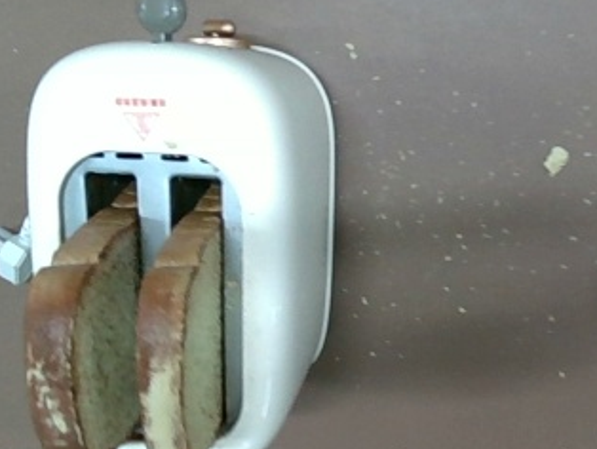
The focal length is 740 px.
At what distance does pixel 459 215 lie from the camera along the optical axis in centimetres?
50.5

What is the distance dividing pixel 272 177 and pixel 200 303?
0.073 metres

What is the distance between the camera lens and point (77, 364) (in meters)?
0.315

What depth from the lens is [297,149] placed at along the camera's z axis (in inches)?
15.32

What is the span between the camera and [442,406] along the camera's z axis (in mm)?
534

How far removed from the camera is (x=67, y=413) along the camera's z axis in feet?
1.024

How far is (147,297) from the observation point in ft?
0.994

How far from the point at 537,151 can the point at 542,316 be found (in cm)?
11.9

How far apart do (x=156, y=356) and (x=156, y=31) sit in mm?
160

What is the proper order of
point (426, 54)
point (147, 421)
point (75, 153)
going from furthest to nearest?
point (426, 54) → point (75, 153) → point (147, 421)

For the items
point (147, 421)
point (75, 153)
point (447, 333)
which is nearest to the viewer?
point (147, 421)

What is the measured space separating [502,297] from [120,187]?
26.9cm

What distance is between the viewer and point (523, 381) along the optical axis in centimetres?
52.0

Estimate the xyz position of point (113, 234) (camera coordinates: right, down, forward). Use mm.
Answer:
(-82, 5, 351)

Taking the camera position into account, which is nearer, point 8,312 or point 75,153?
point 75,153

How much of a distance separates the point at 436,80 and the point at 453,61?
1.7 cm

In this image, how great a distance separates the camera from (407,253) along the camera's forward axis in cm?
51.7

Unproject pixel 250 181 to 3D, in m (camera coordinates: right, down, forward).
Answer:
(-0.022, -0.020, 0.359)

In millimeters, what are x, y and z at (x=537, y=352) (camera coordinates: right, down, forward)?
(173, 93, 514)

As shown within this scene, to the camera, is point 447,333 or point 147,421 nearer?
point 147,421

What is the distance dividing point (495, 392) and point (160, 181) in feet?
0.980

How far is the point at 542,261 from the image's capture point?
1.643ft

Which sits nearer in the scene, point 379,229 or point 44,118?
point 44,118
